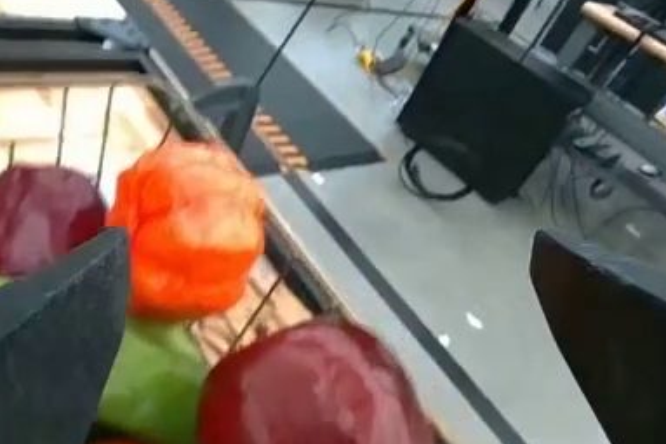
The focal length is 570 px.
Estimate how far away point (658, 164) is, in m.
2.18
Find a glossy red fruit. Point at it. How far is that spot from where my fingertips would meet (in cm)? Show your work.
Where the fingertips would meet: pixel (343, 249), depth ≈ 10.9 cm
Glossy red fruit: pixel (310, 394), depth ≈ 17.1 cm
Ahead = object depth - fingertip depth = 17.1 - 10.9 = 6.2 cm
Right of the fingertips ≈ -0.4 cm
Down from the fingertips ≈ 5.5 cm
Total distance = sqrt(ahead^2 + right^2 + down^2) = sqrt(6.2^2 + (-0.4)^2 + 5.5^2) = 8.3 cm
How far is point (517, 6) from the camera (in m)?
2.89
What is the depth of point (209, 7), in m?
2.83
